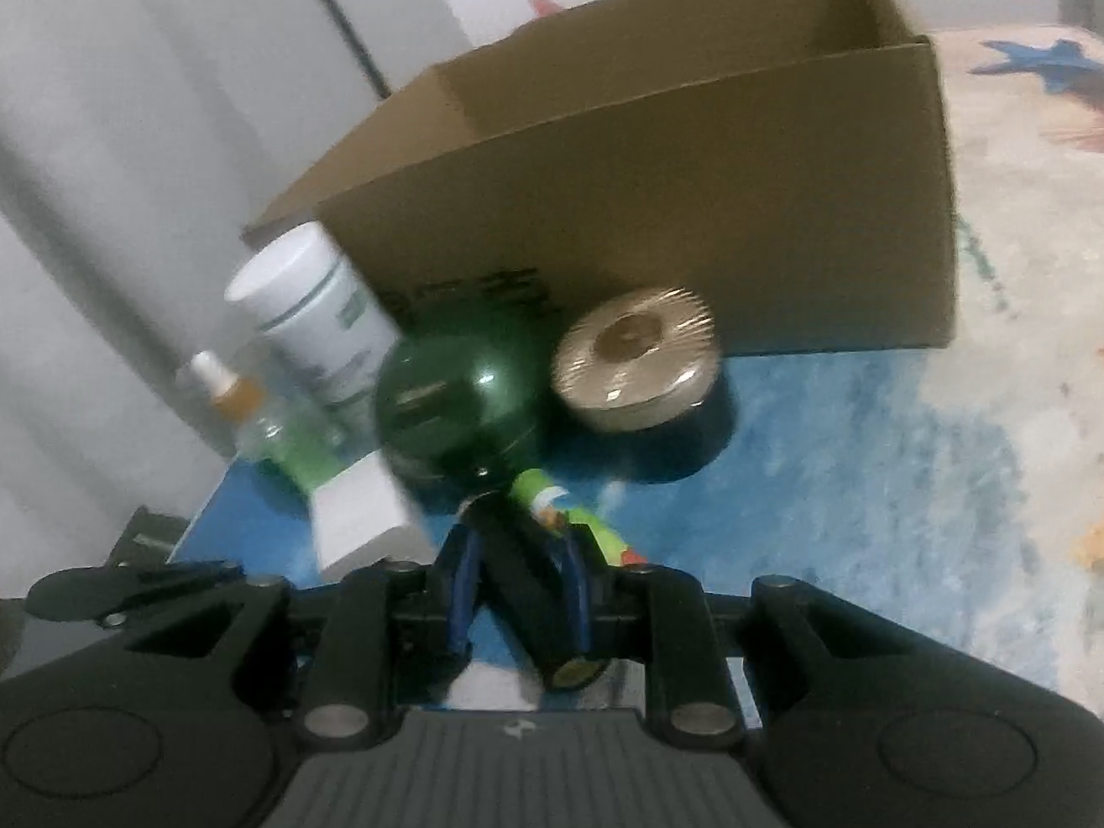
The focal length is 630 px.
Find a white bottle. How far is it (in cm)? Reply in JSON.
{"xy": [309, 304], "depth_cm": 25.0}
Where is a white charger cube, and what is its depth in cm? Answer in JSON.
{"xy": [365, 520], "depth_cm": 23.7}
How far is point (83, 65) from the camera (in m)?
0.856
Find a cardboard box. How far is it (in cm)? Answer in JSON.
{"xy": [738, 133], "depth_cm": 17.0}
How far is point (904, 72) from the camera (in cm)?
13.3
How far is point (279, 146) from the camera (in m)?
1.257
